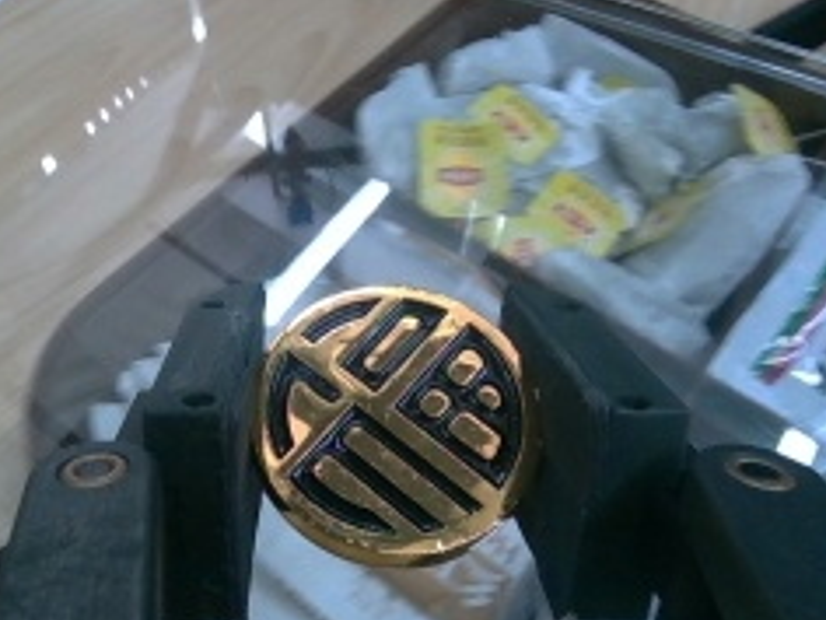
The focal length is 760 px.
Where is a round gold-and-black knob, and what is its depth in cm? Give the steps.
Location: (397, 425)
Edge pixels: (393, 288), (393, 565)
Size in the image = 565 - 288 = 277 px
Real size ~ 3.7 cm
Depth = focal length * real size / size in the image = 760 * 3.7 / 277 = 10.2 cm
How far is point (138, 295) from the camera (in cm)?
19.1
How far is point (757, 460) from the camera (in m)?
0.07
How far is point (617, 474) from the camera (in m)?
0.07
